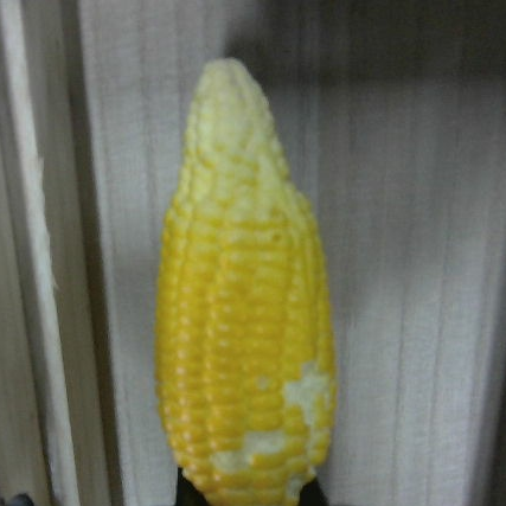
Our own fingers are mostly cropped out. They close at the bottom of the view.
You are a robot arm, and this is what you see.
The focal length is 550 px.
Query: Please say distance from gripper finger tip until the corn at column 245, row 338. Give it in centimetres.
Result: About 5.9 centimetres from the corn at column 245, row 338.
